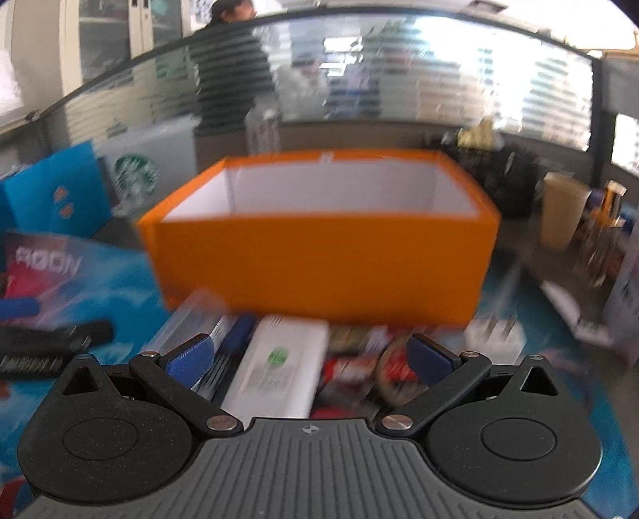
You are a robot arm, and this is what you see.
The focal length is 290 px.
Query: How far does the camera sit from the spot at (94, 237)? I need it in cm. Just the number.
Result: 48.8
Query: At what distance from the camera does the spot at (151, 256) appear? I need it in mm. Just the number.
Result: 239
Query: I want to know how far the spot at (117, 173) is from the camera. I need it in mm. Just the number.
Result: 326
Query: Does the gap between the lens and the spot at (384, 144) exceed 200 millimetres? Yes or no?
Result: Yes.
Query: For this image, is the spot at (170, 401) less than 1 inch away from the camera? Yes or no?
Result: No.
